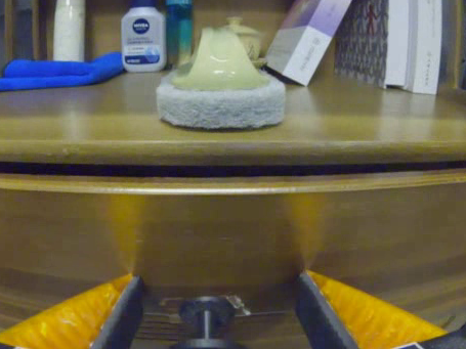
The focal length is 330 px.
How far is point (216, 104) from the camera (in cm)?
16.1
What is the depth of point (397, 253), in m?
0.140
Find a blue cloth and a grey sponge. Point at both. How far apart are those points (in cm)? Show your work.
Blue cloth: at (30, 74), depth ≈ 32.3 cm
Grey sponge: at (198, 110), depth ≈ 16.4 cm
Difference in the image plane ≈ 21.9 cm
Depth difference = 32.3 − 16.4 = 15.9 cm
Straight-line distance = √(difference in the image plane² + depth difference²) = √(21.9² + 15.9²) = 27.1 cm
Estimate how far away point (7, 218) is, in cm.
12.3
